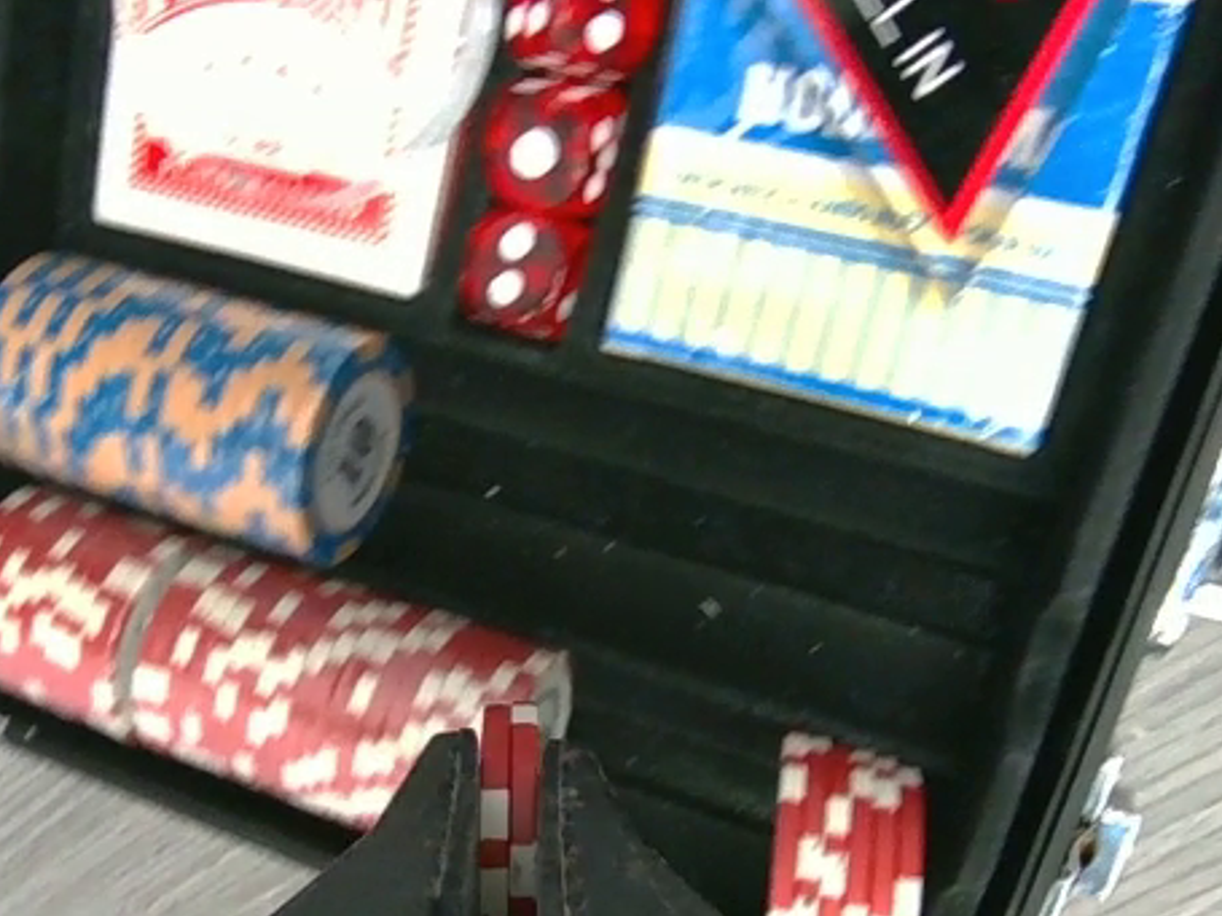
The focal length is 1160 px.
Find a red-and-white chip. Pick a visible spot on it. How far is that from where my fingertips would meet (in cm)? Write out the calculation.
Where the fingertips would meet: at (499, 767), depth ≈ 14.9 cm
Red-and-white chip: at (60, 560), depth ≈ 20.6 cm
Forward = object depth - fingertip depth = 20.6 - 14.9 = 5.7 cm
Right of the fingertips ≈ -7.9 cm
Down from the fingertips ≈ -3.0 cm
Straight-line distance = √(forward² + right² + down²) = √(5.7² + (-7.9)² + (-3.0)²) = 10.2 cm
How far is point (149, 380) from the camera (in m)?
0.187
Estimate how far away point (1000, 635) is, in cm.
18.2
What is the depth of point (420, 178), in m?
0.185
